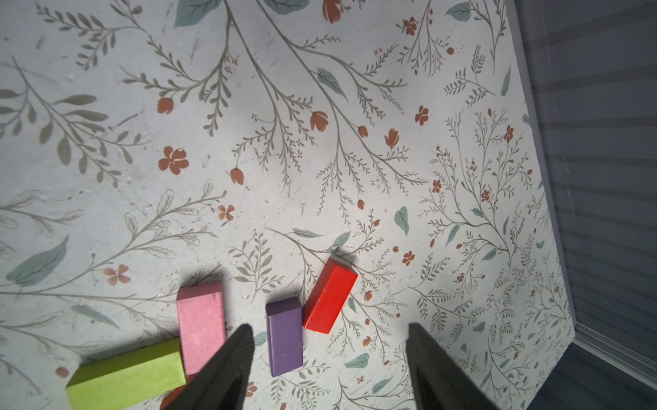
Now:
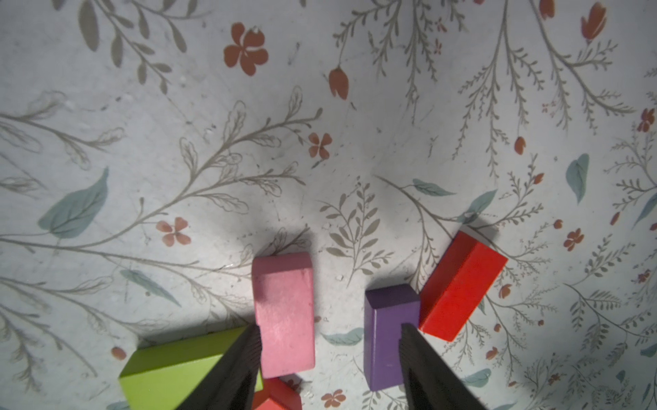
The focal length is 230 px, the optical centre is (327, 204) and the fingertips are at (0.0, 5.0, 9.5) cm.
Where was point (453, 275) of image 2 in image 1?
[323, 288]
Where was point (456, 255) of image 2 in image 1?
[326, 274]
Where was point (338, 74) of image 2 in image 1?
[236, 171]
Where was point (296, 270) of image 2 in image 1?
[209, 294]
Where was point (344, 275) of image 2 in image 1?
[249, 295]
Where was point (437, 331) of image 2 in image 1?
[316, 327]
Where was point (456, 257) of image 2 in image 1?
[325, 275]
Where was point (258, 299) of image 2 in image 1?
[181, 316]
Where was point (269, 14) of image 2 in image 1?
[189, 141]
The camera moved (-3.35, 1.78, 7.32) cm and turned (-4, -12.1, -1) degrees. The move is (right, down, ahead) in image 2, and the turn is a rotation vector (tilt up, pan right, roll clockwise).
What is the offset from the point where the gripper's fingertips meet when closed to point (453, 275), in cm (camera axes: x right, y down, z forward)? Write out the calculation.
In image 1: (323, 288)
Lens distortion: small
Corrected for the turn = (323, 288) rotated by (4, 12.1, 1) degrees = (370, 272)
Parallax in x = 370 - 453 = -83 px
Pixels from centre = 370 - 327 = 43 px
Depth = (focal length * move right - pixels from centre * move ahead) / parallax = (230 * (-3.35) - 43 * 7.32) / (-83) = (-770.5 - 314.76) / (-83) = -1085.26 / (-83) = 13.1 cm
Right of the camera ≈ 7.2 cm
Down from the camera ≈ 3.7 cm
Offset = (right, down, depth) - fingertips = (7.2, 3.7, 13.1) - (0.0, 5.0, 9.5) = (7.2, -1.3, 3.6) cm
Would closing now pinch that exact spot? no
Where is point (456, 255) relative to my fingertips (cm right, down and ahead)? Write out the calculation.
In image 1: (326, 274)
Lens distortion: small
Corrected for the turn = (326, 274) rotated by (4, 12.1, 1) degrees = (374, 258)
Parallax in x = 374 - 456 = -82 px
Pixels from centre = 374 - 327 = 47 px
Depth = (focal length * move right - pixels from centre * move ahead) / parallax = (230 * (-3.35) - 47 * 7.32) / (-82) = (-770.5 - 344.04) / (-82) = -1114.54 / (-82) = 13.6 cm
Right of the camera ≈ 7.7 cm
Down from the camera ≈ 2.8 cm
Offset = (right, down, depth) - fingertips = (7.7, 2.8, 13.6) - (0.0, 5.0, 9.5) = (7.7, -2.2, 4.1) cm
Would closing now pinch that exact spot? no
